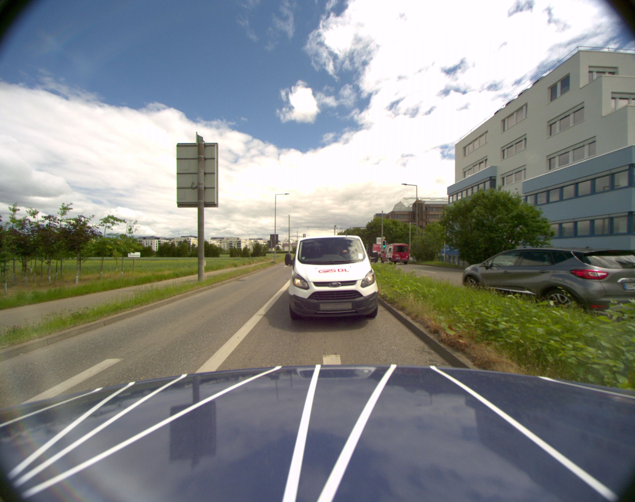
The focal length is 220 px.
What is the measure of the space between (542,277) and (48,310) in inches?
650

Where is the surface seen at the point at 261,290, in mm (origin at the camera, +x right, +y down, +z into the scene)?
(-2556, 1634, 9887)

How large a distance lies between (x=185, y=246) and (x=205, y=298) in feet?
237

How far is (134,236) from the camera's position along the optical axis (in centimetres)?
1857

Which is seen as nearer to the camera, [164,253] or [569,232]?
[569,232]

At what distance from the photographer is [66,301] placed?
10.7 metres

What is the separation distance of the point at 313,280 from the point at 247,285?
7.93 meters

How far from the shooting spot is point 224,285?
1110 centimetres

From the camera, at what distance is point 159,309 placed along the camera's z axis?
6595 millimetres

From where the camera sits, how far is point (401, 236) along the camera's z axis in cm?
7222

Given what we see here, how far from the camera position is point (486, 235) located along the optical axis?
1590 cm

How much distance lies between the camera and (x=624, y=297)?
3723mm

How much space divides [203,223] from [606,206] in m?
30.8

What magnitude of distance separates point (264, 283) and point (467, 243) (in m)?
15.5

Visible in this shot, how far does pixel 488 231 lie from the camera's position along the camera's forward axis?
51.6ft

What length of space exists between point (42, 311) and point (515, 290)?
53.5 feet

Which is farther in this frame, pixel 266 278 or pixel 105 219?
pixel 105 219

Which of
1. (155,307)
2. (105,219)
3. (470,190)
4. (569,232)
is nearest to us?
(155,307)

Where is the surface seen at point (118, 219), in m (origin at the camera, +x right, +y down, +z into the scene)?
(-16.99, -2.92, 18.88)

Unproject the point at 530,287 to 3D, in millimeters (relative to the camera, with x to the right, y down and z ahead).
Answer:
(5065, 822, 5339)

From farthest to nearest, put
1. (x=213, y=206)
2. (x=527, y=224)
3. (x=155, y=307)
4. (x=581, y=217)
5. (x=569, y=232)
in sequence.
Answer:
(x=569, y=232) → (x=581, y=217) → (x=527, y=224) → (x=213, y=206) → (x=155, y=307)

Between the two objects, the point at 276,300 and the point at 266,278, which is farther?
the point at 266,278

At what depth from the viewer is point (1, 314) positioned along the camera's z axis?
8.51m
